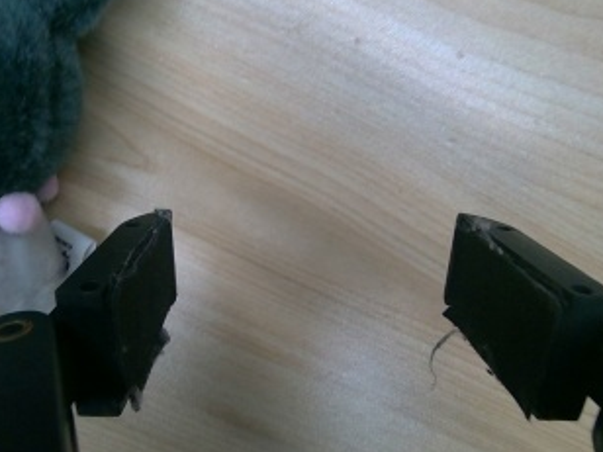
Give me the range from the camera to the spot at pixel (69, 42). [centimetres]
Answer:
10 cm
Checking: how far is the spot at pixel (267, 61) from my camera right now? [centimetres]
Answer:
13 cm
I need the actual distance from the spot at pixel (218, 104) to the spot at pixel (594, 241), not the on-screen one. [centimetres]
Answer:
13 cm
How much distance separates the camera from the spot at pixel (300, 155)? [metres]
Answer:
0.13 m
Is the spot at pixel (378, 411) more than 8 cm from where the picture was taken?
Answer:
Yes
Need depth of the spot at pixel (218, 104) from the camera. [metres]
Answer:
0.13 m
